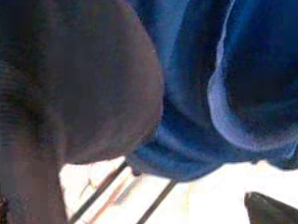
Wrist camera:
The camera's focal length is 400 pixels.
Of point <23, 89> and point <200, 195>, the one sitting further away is point <200, 195>.
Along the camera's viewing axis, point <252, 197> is 11.5 cm out.
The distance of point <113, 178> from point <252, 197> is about 75.2 cm.
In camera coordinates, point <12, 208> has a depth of 9.6 cm.
